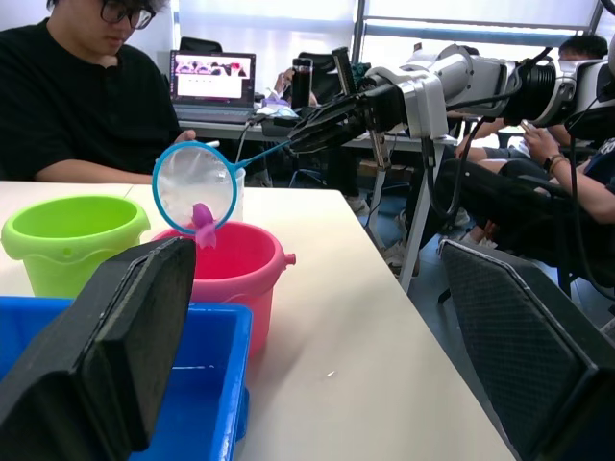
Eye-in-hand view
Input: farther from camera: the spot at 551,85 than the spot at 146,433?
Output: yes
Input: Please report the distance between the lens and the spot at 251,230.
Output: In camera coordinates, the spot at 251,230 has a depth of 0.367 m.
Input: Which is the closer of the two, the spot at 432,378 or the spot at 253,119?
Output: Comparing the spot at 432,378 with the spot at 253,119, the nearer to the camera is the spot at 432,378.
